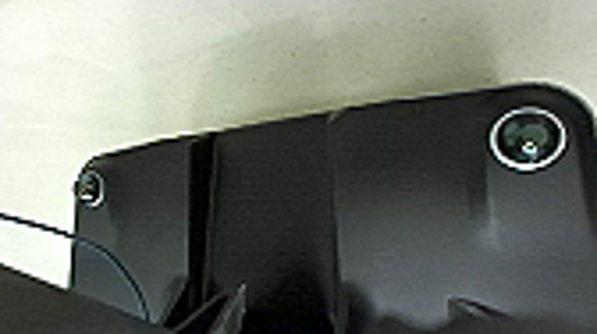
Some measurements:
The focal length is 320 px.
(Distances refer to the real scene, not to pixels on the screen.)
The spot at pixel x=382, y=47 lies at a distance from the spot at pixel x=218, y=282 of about 49 centimeters.
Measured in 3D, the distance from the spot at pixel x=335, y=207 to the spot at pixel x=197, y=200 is 19 centimeters.
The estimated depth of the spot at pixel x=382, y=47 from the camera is 60 centimeters.
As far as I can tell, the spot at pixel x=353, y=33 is 62 centimeters from the camera.
